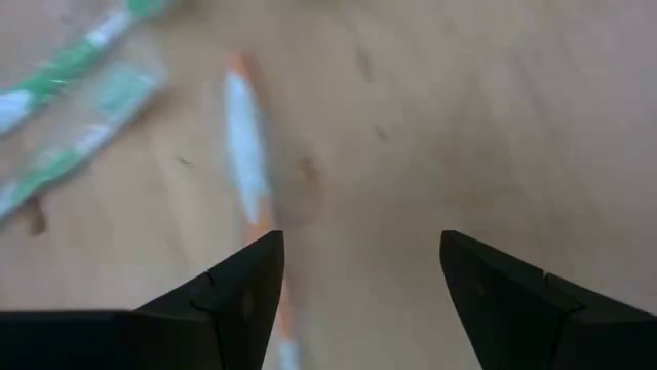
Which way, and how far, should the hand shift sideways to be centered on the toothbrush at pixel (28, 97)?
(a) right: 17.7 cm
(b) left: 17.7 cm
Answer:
b
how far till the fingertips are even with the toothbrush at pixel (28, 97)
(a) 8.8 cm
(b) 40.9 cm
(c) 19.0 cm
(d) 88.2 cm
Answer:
a
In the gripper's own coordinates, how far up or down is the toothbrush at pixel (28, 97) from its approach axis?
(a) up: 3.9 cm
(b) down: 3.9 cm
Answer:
a
